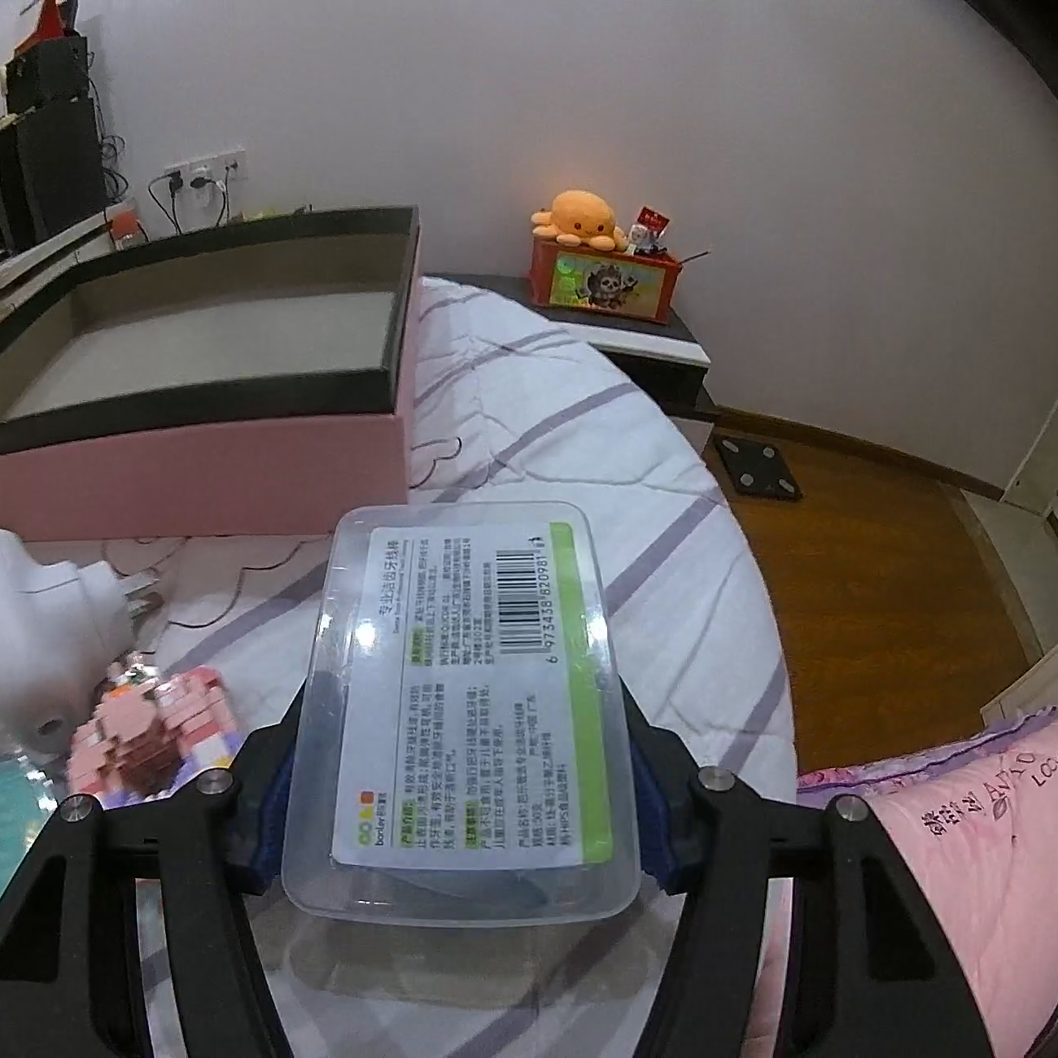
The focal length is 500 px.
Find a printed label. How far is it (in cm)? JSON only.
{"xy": [472, 762], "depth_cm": 8.4}
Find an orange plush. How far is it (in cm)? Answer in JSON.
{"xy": [581, 218], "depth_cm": 84.5}
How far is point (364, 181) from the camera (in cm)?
94.4
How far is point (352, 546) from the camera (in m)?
0.12
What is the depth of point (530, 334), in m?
0.27
